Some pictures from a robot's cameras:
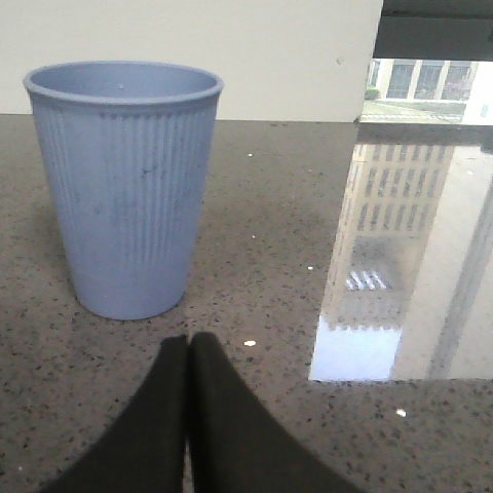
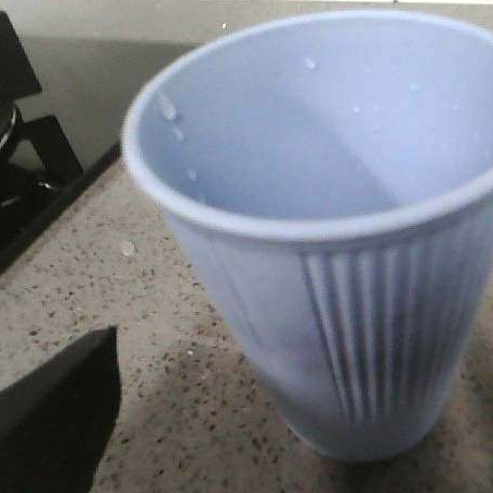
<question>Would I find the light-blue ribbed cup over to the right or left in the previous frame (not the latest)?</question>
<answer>Left.</answer>
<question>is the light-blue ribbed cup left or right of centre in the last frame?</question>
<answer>Right.</answer>
